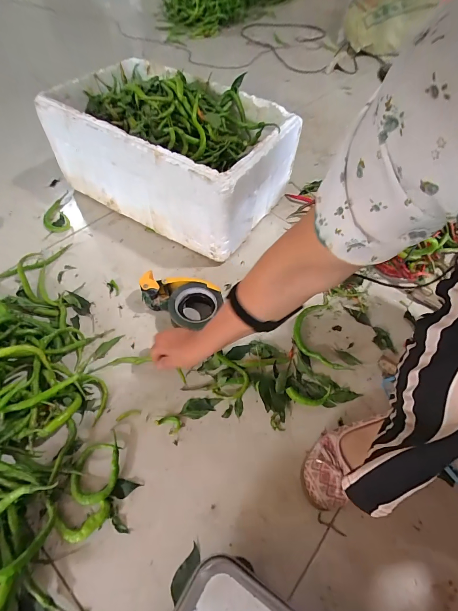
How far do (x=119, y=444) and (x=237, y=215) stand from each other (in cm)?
48.1

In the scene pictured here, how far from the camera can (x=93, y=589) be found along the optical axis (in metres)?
0.402

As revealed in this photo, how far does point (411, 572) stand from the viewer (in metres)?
0.432

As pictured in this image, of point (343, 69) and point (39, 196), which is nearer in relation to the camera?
point (39, 196)

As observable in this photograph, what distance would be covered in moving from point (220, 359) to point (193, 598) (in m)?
0.327

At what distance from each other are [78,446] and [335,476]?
0.404 m

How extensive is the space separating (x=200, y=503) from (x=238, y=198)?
20.83 inches

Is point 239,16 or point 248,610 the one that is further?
point 239,16

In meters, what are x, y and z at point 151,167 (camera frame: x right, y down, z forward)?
(-0.155, -0.277, 0.617)

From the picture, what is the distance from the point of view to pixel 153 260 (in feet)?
2.430

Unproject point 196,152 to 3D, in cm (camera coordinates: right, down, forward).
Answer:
(-7.0, -33.5, 67.2)

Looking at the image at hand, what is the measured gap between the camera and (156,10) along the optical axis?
1.638 meters

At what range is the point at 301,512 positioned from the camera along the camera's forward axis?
464 millimetres

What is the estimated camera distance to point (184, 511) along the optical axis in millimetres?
458

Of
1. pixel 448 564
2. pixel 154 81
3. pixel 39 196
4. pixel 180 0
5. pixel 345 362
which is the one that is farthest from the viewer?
pixel 180 0

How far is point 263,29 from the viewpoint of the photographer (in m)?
1.613

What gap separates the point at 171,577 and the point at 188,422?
0.201m

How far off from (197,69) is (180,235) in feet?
3.744

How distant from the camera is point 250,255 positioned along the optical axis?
0.765 meters

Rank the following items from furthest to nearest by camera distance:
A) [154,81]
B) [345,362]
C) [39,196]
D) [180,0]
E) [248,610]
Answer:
1. [180,0]
2. [39,196]
3. [154,81]
4. [345,362]
5. [248,610]

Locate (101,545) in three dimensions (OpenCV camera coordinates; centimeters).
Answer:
(-17.8, 33.4, 42.8)

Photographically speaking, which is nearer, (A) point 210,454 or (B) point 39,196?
(A) point 210,454

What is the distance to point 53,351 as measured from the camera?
21.90 inches
